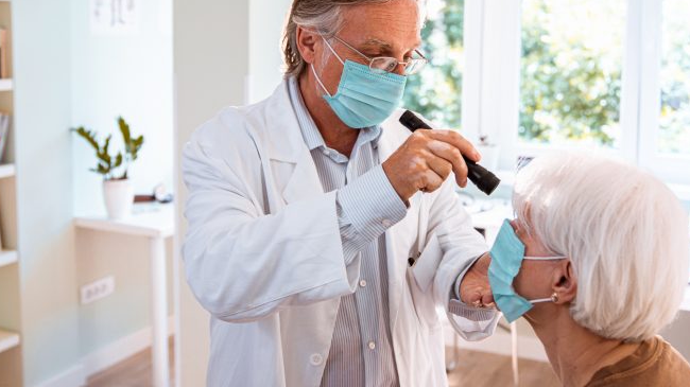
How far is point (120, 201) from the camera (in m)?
3.451
